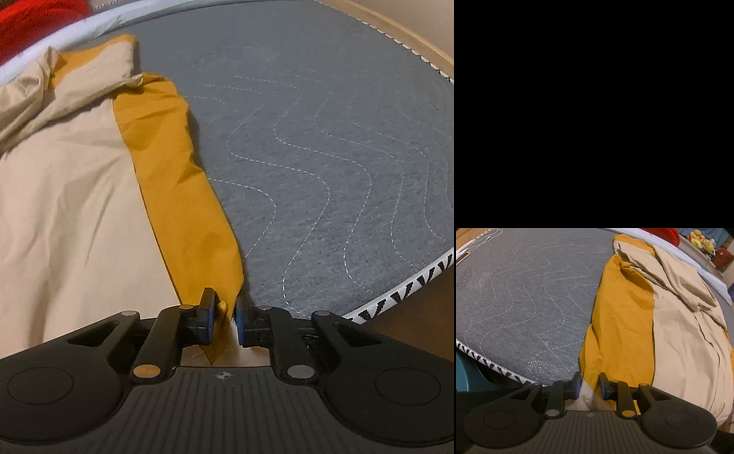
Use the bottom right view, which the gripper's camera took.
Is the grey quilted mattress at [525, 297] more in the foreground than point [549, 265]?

Yes

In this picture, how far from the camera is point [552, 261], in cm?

29.2 cm

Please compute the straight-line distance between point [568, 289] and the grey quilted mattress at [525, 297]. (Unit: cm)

8.9 cm

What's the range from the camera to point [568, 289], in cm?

24.7 cm

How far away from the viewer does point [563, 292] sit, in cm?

24.0 cm

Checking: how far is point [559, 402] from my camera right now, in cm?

7.0 cm

